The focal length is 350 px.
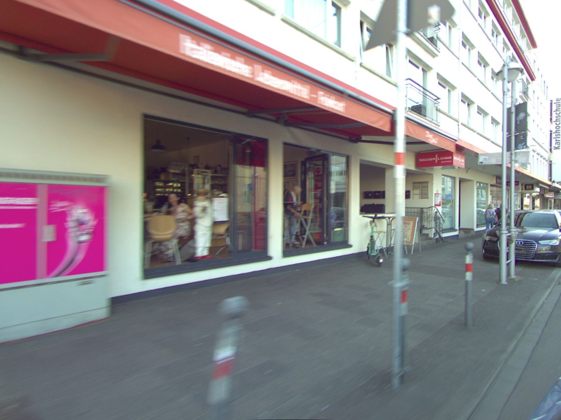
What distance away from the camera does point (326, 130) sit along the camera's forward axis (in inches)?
331

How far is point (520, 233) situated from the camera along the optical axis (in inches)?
286

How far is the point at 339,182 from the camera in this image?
30.0 feet

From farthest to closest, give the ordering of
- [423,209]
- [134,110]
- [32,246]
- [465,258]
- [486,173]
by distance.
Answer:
1. [486,173]
2. [423,209]
3. [465,258]
4. [134,110]
5. [32,246]

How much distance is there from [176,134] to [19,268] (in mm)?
8904

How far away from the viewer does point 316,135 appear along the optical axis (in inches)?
319

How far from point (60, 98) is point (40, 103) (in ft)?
0.74

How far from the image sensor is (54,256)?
3979 millimetres

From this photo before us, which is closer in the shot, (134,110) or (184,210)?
(134,110)

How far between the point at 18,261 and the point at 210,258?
2929mm

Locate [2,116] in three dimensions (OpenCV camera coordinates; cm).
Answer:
(-316, -102, 405)

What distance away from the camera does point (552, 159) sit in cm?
4035

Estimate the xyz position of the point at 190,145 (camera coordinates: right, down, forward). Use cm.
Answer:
(-370, -256, 1444)

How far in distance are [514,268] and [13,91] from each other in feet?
29.5

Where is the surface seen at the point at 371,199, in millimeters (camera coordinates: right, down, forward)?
(4076, -458, 15516)

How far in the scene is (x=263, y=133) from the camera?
22.6ft

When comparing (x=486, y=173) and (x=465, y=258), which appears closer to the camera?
(x=465, y=258)

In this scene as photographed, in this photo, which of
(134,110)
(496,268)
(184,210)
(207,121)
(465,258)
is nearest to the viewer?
(134,110)

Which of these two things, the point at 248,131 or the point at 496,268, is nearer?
the point at 248,131

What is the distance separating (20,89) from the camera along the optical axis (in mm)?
4162

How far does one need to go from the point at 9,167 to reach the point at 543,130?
45.4 meters

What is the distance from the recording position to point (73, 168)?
4.58 m

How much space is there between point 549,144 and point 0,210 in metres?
50.2
